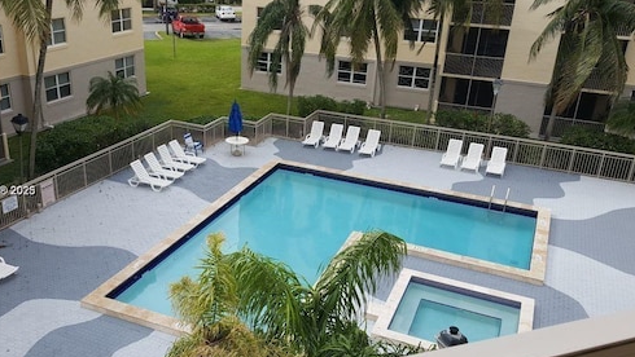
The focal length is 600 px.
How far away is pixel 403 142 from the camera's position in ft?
79.7

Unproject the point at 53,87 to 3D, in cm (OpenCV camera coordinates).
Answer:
(-1149, -399, 2556)

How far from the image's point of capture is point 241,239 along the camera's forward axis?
17150 millimetres

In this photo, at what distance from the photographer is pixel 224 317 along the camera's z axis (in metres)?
7.34

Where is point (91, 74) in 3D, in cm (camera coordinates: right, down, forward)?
(-1051, -485, 2737)

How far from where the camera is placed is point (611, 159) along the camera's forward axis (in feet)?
70.2

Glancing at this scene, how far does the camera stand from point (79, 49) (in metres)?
26.3

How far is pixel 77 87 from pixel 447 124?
16.4m

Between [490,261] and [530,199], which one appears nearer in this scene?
[490,261]

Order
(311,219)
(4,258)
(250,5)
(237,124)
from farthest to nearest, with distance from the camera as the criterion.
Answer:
(250,5)
(237,124)
(311,219)
(4,258)

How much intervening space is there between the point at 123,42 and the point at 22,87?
6.12 metres

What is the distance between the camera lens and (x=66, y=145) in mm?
19371

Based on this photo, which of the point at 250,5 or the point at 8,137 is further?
the point at 250,5

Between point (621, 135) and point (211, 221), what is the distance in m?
15.6

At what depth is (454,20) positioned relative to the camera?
2510 cm

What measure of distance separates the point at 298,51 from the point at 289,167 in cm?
534

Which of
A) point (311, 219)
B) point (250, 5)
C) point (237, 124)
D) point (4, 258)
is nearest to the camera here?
point (4, 258)

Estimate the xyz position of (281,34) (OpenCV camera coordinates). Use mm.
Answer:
(-1464, -5882, 24449)

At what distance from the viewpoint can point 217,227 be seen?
687 inches

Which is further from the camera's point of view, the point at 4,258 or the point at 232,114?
the point at 232,114

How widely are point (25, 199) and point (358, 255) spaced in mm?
11192

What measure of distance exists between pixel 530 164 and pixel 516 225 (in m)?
4.58

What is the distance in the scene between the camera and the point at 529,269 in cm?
1584
